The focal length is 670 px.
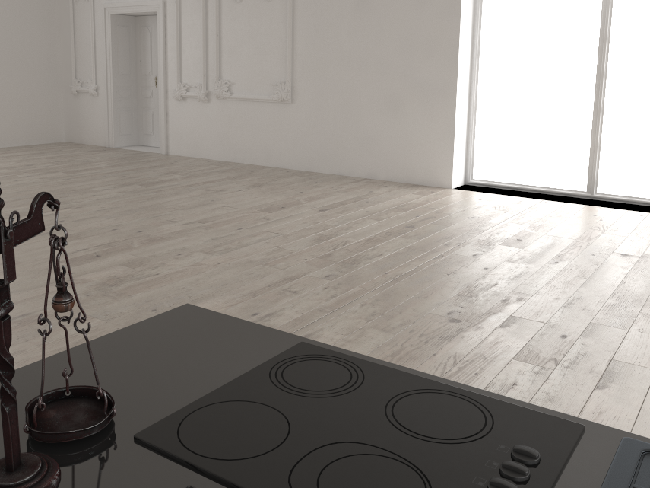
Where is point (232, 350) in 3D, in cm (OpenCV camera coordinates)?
(-21, 24, 155)

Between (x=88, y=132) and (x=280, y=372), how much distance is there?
1219 cm

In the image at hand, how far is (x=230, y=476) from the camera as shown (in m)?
1.08

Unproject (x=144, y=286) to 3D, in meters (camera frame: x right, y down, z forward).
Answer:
(-1.25, 0.29, 4.70)

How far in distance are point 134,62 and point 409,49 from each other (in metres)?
5.97

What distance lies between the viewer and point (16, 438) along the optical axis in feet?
3.41

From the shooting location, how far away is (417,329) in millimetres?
4078

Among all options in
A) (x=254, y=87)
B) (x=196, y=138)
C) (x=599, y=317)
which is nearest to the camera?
(x=599, y=317)

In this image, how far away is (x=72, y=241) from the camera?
19.0 ft

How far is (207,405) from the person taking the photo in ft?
4.24

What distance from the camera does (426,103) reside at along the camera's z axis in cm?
866

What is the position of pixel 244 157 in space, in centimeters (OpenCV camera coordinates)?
(-128, -136, 1055)

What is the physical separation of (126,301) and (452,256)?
104 inches

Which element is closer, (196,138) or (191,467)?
(191,467)

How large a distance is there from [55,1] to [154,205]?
7205mm

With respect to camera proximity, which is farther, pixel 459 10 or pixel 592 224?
pixel 459 10

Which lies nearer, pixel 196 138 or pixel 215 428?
pixel 215 428

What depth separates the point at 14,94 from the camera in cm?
1193

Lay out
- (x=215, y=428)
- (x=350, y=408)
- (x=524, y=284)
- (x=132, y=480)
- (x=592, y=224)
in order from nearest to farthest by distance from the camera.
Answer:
1. (x=132, y=480)
2. (x=215, y=428)
3. (x=350, y=408)
4. (x=524, y=284)
5. (x=592, y=224)

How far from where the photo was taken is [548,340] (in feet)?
13.0

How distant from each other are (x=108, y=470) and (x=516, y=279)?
14.3ft

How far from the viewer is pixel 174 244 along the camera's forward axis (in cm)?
577

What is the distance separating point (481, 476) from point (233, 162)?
388 inches
